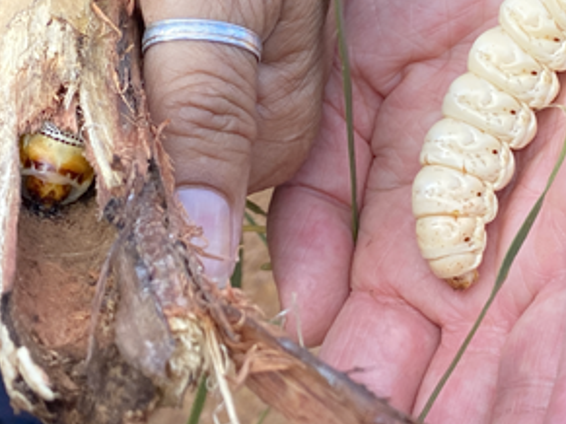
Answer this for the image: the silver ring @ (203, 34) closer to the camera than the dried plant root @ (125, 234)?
no
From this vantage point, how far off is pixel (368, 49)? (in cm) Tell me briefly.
The camera is separated from pixel (368, 49) by 28.3 cm.
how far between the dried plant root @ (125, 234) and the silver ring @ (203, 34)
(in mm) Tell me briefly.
Going straight from the dried plant root @ (125, 234) to the silver ring @ (203, 34) covers 46 mm.
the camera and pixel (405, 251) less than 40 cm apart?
yes
